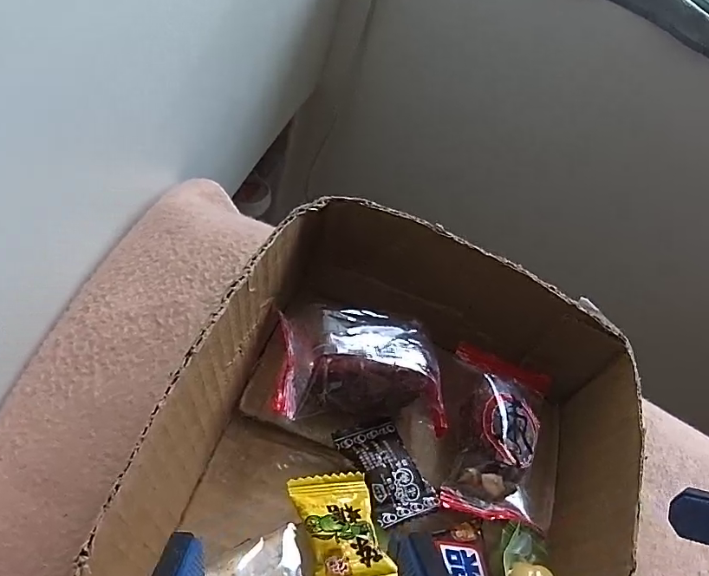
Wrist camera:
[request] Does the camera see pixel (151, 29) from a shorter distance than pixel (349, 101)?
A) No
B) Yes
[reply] B
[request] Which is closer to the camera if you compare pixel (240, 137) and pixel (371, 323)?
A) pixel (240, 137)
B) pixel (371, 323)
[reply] B
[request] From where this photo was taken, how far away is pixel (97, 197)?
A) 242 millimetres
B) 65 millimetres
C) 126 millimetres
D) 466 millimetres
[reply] A
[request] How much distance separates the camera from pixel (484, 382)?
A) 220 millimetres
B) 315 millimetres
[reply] A
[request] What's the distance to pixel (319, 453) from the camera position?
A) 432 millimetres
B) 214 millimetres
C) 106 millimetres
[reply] B
